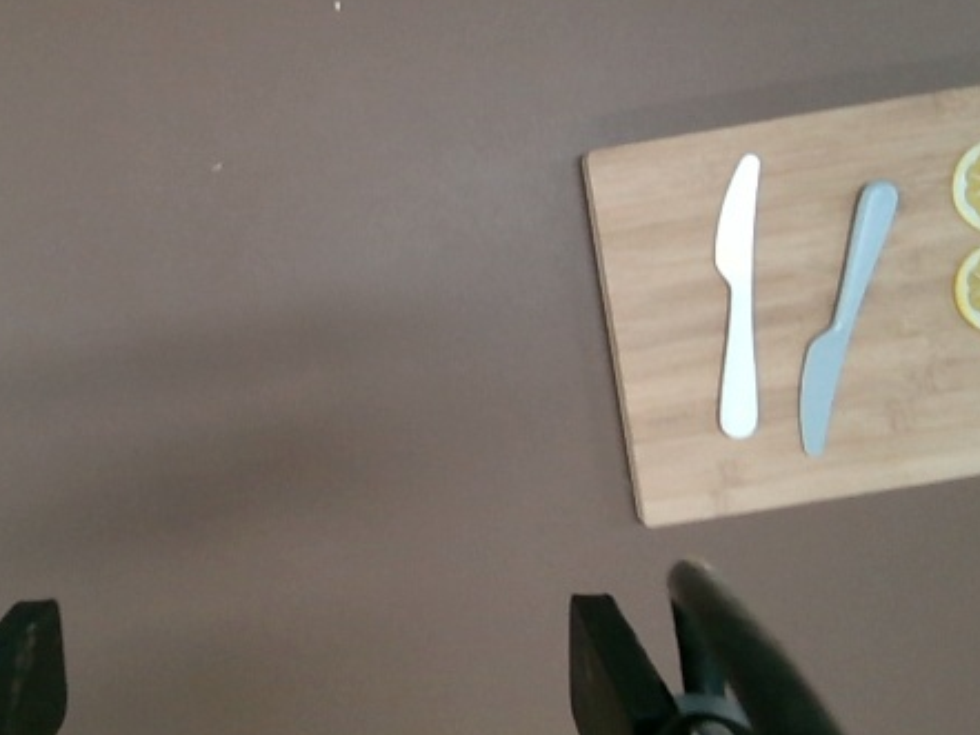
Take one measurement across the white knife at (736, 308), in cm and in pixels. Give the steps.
Physical size ≈ 16.9 cm
Edge pixels: (735, 436), (738, 163)
Size in pixels = √((738 - 735)² + (436 - 163)²) = 273 px
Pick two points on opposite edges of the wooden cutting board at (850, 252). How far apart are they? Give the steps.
Physical size ≈ 23.7 cm
Edge pixels: (828, 112), (888, 487)
Size in pixels = √((888 - 828)² + (487 - 112)²) = 380 px
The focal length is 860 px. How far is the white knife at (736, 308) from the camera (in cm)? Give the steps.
Depth = focal length · physical size / size in pixels = 860 · 16.9 / 273 = 53.2 cm
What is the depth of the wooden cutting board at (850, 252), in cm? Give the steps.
Depth = focal length · physical size / size in pixels = 860 · 23.7 / 380 = 53.6 cm
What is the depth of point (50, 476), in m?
0.557
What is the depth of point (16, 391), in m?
0.555
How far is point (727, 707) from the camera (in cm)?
10.8
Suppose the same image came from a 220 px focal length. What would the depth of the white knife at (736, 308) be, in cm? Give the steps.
Depth = focal length · physical size / size in pixels = 220 · 16.9 / 273 = 13.6 cm
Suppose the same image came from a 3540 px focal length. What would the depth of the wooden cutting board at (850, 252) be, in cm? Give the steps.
Depth = focal length · physical size / size in pixels = 3540 · 23.7 / 380 = 220.8 cm
